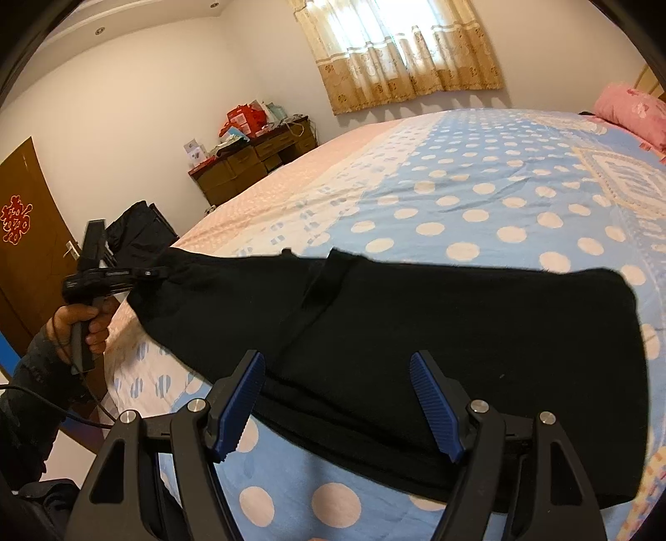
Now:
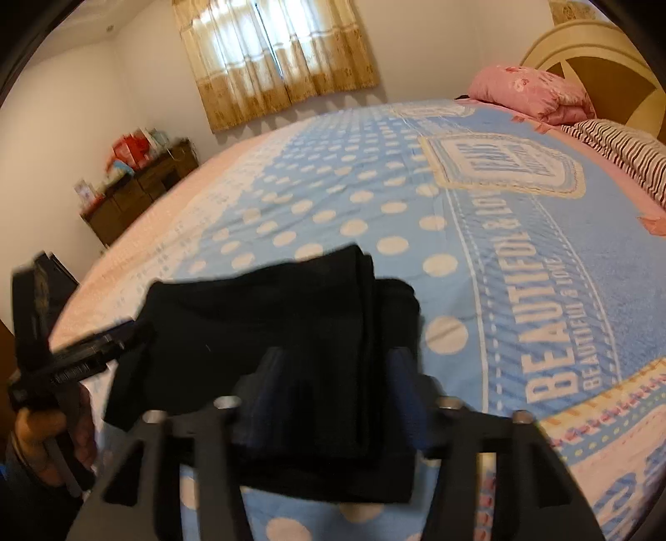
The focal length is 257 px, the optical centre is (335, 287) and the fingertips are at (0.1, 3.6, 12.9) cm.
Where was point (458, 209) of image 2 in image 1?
[631, 227]
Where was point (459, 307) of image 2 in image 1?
[655, 318]
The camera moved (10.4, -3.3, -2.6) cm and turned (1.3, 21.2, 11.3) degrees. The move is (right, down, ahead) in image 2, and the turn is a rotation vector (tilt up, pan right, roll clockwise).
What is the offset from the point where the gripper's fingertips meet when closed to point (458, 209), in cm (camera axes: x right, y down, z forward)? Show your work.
Match in image 1: (631, 227)
Lens distortion: too large to triangulate
Estimated depth ≈ 26.4 cm
Right of the camera ≈ 14.3 cm
Down from the camera ≈ -9.0 cm
From the fingertips = (right, down, depth) − fingertips = (14.3, -9.0, 26.4) − (0.1, 3.6, 12.9) = (14.2, -12.6, 13.5) cm
If I closed now, would that point be between the fingertips? no
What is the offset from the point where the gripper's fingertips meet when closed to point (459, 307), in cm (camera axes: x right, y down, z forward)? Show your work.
Match in image 1: (655, 318)
Lens distortion: too large to triangulate
Estimated depth ≈ 17.6 cm
Right of the camera ≈ 9.3 cm
Down from the camera ≈ 1.5 cm
From the fingertips = (right, down, depth) − fingertips = (9.3, 1.5, 17.6) − (0.1, 3.6, 12.9) = (9.2, -2.1, 4.7) cm
If I closed now, would that point be between the fingertips? no
